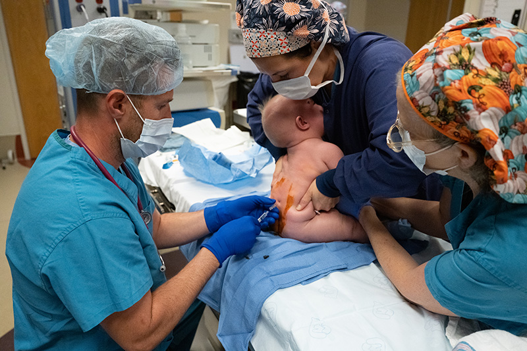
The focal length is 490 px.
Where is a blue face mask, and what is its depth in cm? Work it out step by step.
Pixel: (304, 81)
Endpoints: (286, 97), (337, 50)
Size in pixels = √((337 - 286)² + (97 - 50)²) = 69 px
Actual size ≈ 18.0 cm
Distance from the camera = focal length · actual size / size in pixels = 490 · 18.0 / 69 = 127.8 cm
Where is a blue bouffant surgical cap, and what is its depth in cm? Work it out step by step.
Pixel: (115, 56)
Endpoints: (45, 51), (182, 63)
Size in pixels = √((182 - 45)² + (63 - 51)²) = 138 px
Actual size ≈ 29.3 cm
Distance from the camera = focal length · actual size / size in pixels = 490 · 29.3 / 138 = 104.0 cm
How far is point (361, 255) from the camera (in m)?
1.21
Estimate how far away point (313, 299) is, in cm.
106.2
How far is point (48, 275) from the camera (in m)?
0.94
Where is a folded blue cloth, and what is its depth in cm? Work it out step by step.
Pixel: (222, 163)
Endpoints: (179, 162), (269, 162)
Size in pixels = 269 - 179 = 90 px
Actual size ≈ 32.5 cm
Distance from the camera = focal length · actual size / size in pixels = 490 · 32.5 / 90 = 176.9 cm
